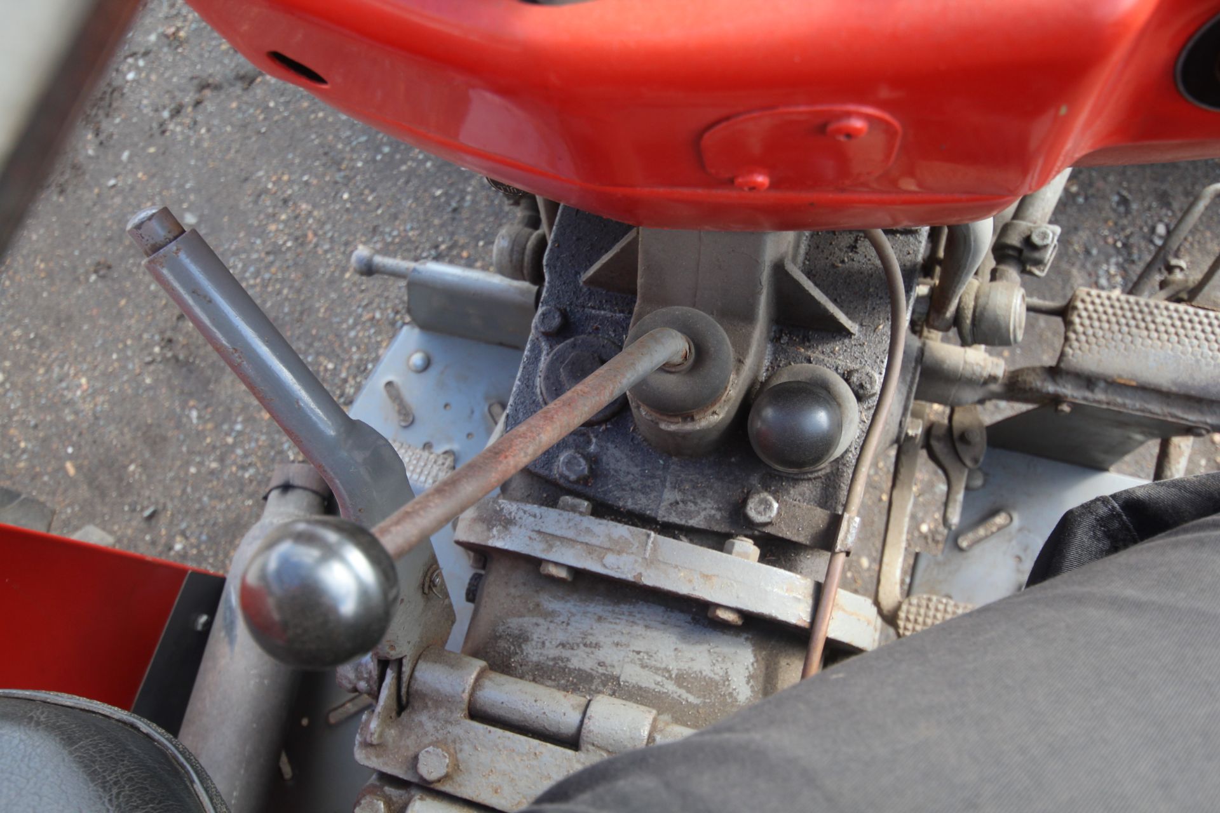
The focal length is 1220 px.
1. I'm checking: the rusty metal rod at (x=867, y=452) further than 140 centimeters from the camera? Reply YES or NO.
NO.
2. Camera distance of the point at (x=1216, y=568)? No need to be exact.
Approx. 56 centimeters.
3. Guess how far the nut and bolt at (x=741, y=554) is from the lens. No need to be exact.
Approx. 75 centimeters.
